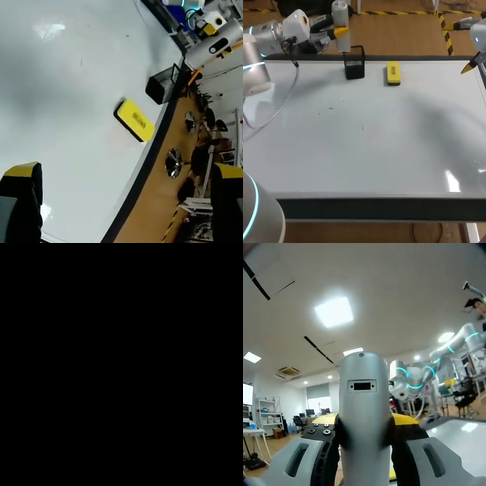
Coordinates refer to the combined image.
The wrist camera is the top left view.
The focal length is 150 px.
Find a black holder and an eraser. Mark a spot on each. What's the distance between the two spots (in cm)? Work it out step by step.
Black holder: pixel (163, 84), depth ≈ 41.8 cm
Eraser: pixel (135, 119), depth ≈ 34.5 cm
Gap across the image ≈ 12.3 cm
Depth gap = 41.8 − 34.5 = 7.3 cm
Straight-line distance = √(gap across the image² + depth gap²) = √(12.3² + 7.3²) = 14.3 cm
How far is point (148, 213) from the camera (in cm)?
121.5
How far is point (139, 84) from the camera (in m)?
0.429
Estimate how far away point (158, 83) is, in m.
0.440
